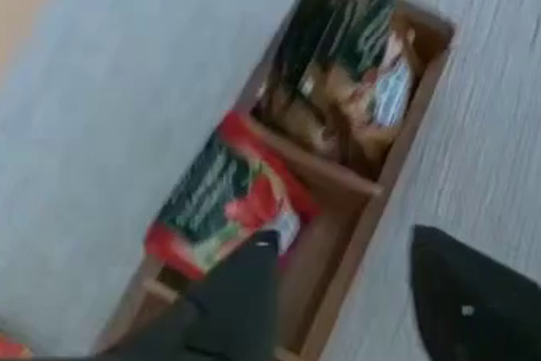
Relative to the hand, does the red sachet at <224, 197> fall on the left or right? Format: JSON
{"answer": "left"}
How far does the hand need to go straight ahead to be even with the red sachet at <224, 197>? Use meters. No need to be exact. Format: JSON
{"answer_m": 0.10}
